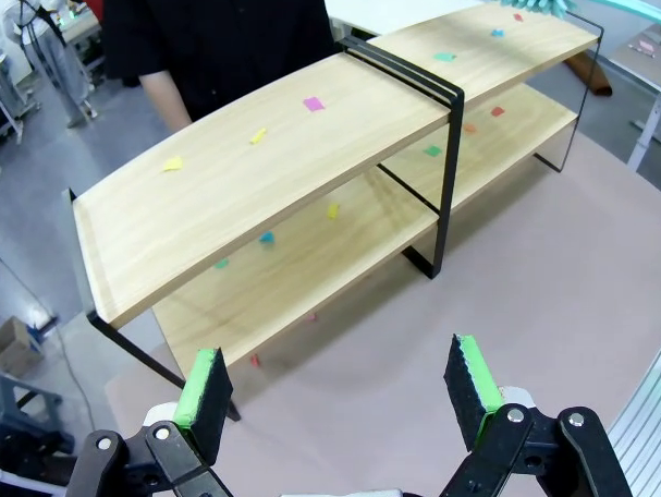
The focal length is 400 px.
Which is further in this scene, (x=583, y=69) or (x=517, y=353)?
(x=583, y=69)

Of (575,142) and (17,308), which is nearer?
(575,142)

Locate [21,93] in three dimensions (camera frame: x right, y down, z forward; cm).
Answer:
(-398.3, -200.3, 367.5)

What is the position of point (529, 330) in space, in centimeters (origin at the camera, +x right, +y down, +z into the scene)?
(32.5, 13.4, 58.0)

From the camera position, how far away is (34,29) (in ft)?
7.161

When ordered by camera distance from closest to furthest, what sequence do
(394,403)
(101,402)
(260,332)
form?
1. (260,332)
2. (394,403)
3. (101,402)

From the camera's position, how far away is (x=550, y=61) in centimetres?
44.9

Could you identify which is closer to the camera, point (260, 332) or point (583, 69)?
point (260, 332)

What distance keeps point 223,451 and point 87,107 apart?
3616 millimetres

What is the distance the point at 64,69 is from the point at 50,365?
2492 mm

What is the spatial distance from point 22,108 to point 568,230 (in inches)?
212.39

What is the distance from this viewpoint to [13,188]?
107.07 inches

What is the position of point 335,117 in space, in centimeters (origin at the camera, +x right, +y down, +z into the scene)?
(0.6, -14.0, 40.6)

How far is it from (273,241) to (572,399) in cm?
51.8

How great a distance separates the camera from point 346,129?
39.1 cm

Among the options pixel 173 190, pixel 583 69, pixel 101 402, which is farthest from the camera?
pixel 583 69

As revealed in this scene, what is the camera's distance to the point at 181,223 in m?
0.348

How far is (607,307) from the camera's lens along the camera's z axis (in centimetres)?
57.5

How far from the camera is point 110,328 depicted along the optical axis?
29.6 centimetres

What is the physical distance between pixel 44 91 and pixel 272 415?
553.8cm

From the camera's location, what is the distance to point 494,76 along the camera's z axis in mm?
424

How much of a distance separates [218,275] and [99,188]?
20.1cm

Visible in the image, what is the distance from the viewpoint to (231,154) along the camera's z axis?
394 mm
